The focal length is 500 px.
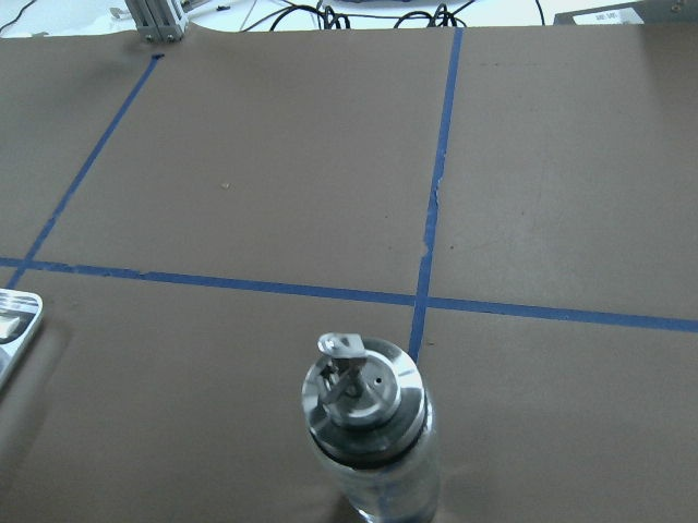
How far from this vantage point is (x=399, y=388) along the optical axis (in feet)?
0.67

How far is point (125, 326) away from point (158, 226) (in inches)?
4.43

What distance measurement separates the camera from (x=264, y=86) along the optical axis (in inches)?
24.29

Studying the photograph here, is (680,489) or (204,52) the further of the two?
(204,52)

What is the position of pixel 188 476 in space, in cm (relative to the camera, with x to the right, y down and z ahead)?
(-11.6, 15.5, 36.0)

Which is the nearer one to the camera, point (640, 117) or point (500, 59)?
point (640, 117)

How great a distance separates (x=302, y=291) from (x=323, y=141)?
190mm

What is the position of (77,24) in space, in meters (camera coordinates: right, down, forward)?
(-0.534, -0.462, 0.984)

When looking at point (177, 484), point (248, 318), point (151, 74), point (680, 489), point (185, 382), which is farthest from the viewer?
point (151, 74)

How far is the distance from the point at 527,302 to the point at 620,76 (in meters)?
0.31

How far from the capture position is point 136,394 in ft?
1.32

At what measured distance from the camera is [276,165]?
535 mm

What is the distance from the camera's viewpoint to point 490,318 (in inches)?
15.78

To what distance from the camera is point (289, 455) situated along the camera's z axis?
1.178 feet

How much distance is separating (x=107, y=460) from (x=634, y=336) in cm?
40.4

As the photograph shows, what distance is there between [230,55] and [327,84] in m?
0.16

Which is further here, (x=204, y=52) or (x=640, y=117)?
(x=204, y=52)

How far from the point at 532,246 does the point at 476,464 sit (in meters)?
0.19

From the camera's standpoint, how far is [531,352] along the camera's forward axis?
0.38m

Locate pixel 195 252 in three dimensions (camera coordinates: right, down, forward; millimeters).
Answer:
(-147, -7, 481)

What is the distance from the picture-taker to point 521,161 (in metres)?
0.49

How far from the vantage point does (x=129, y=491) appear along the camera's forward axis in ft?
1.18

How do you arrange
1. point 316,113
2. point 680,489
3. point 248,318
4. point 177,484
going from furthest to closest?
point 316,113
point 248,318
point 177,484
point 680,489
